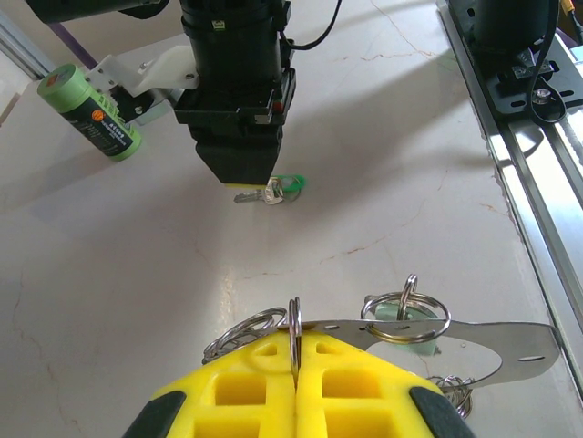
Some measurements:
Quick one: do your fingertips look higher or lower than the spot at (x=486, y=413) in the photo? Higher.
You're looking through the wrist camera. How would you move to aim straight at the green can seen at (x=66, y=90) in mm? 236 to the left, then 32 up
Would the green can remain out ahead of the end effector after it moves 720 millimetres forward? No.
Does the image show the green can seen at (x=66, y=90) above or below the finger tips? Above.
